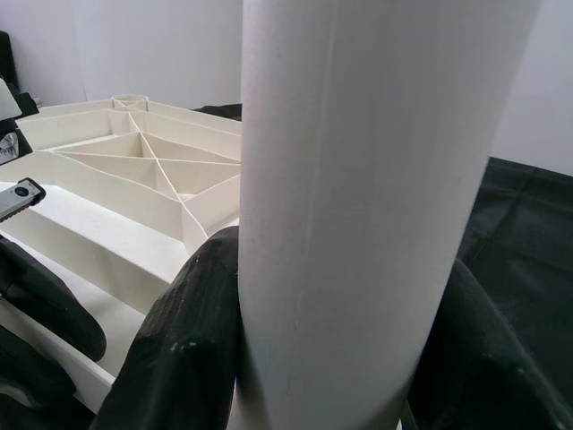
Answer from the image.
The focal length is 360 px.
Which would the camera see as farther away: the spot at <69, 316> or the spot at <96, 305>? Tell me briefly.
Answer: The farther one is the spot at <96, 305>.
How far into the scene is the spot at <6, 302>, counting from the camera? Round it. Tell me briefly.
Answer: I'd estimate 0.16 m.
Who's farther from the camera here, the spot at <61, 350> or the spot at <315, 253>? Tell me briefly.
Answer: The spot at <61, 350> is deeper.
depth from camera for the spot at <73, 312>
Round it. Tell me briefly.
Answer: Its depth is about 0.17 m.
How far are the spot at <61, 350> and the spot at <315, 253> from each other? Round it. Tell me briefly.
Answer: I'd say 0.16 m.
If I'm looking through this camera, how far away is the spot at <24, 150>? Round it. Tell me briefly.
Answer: Its depth is about 0.15 m.
